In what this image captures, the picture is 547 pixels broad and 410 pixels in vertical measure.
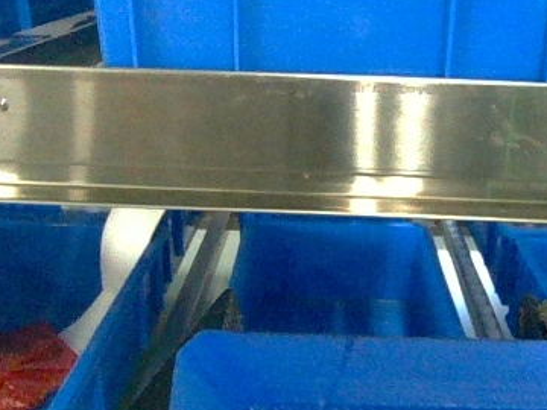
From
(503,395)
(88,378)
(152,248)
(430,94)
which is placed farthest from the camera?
(152,248)

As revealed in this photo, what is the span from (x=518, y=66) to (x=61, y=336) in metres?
0.871

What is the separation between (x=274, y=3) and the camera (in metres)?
0.374

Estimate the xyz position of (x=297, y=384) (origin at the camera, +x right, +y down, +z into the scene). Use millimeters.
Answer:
(3, 20, 68)

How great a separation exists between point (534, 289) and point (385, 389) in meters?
0.942

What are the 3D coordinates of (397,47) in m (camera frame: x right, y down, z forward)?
(0.078, -0.099, 0.378)

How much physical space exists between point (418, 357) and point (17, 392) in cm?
91.6

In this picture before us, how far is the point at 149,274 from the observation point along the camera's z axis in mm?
992

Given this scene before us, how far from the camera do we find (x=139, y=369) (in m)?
0.962

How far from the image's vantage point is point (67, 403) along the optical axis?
0.673 metres

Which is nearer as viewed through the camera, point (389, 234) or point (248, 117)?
point (248, 117)

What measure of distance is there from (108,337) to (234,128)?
0.501 meters

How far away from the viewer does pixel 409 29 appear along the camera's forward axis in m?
0.372

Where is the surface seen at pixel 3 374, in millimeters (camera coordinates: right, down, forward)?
(-376, 237, 904)

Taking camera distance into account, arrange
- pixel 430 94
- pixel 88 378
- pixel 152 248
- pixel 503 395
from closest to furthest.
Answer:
pixel 503 395
pixel 430 94
pixel 88 378
pixel 152 248

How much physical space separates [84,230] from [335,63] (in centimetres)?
79.1

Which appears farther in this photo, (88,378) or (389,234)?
(389,234)

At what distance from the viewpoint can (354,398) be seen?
65mm

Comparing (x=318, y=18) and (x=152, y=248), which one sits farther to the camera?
(x=152, y=248)

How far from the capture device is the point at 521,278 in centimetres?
98.4

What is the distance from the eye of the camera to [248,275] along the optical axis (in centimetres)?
102.5

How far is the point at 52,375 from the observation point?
90.8 centimetres

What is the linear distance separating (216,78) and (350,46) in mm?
86
